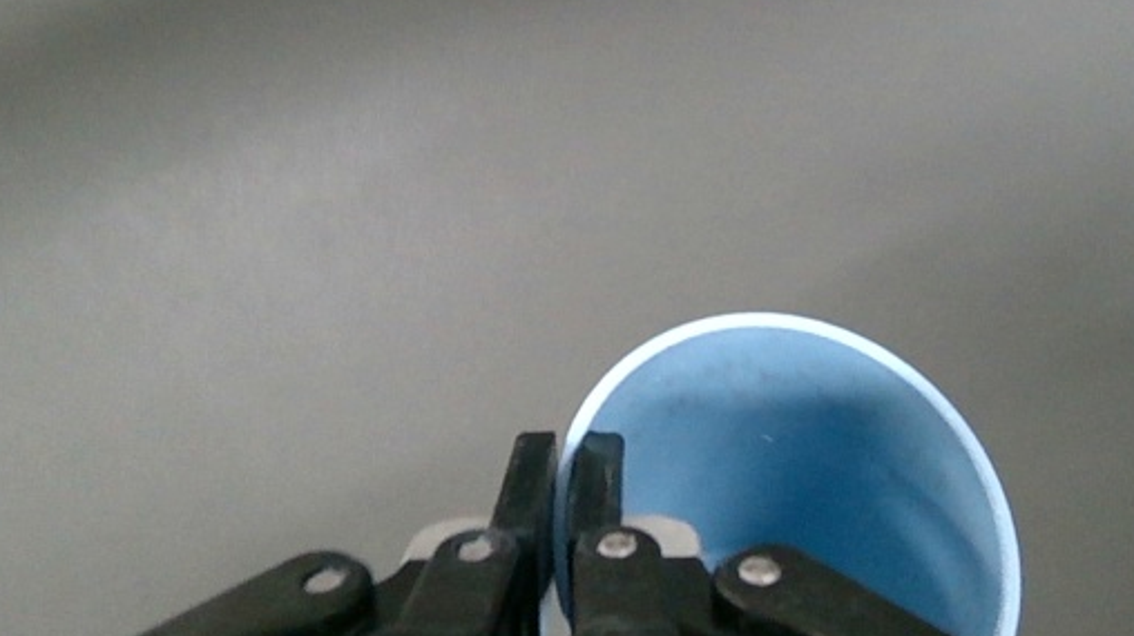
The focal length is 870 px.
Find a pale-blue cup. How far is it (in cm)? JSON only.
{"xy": [798, 487], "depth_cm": 19.1}
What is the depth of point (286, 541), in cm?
49.3
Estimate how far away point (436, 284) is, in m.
0.480
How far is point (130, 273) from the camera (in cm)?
48.6
